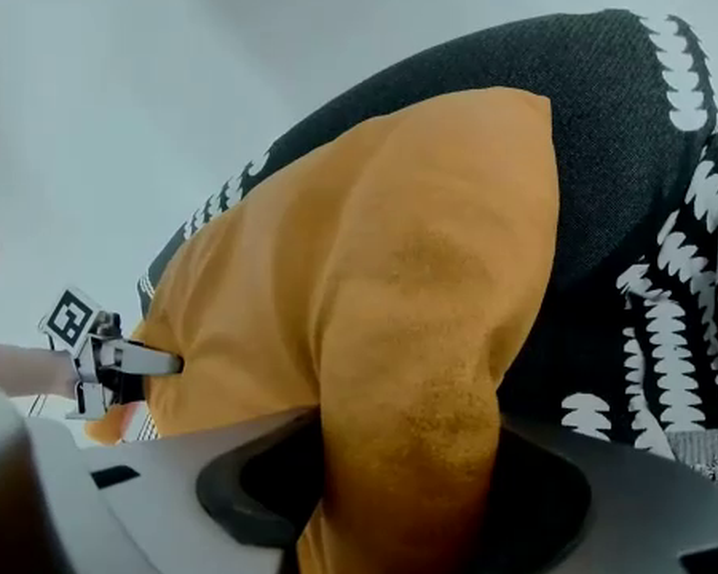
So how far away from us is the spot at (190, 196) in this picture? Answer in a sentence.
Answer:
The z-distance from the camera to the spot at (190, 196) is 0.453 metres.
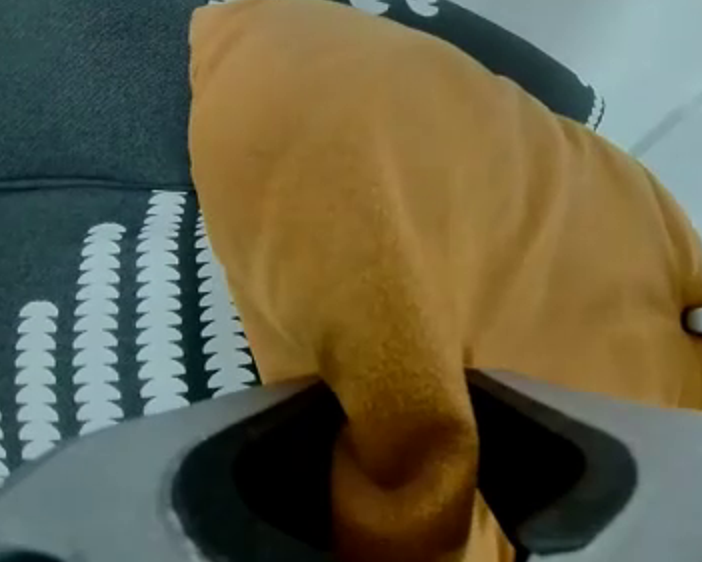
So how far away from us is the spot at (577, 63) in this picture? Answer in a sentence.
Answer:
The z-distance from the camera to the spot at (577, 63) is 0.385 metres.
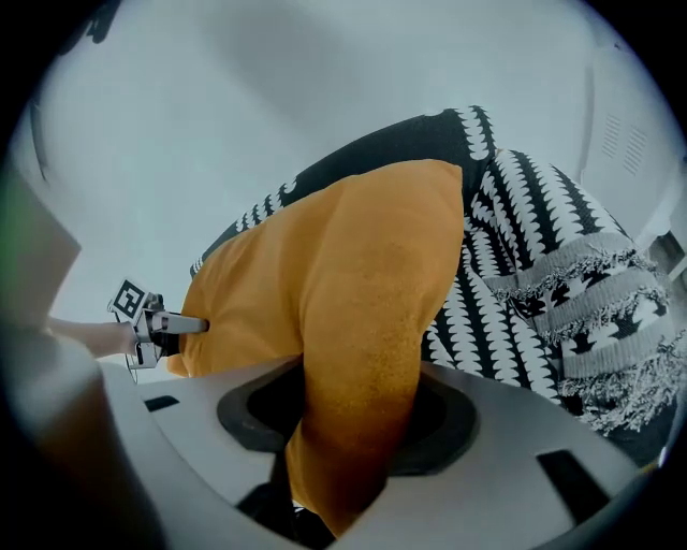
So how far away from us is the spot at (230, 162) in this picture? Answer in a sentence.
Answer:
The z-distance from the camera to the spot at (230, 162) is 0.390 metres.
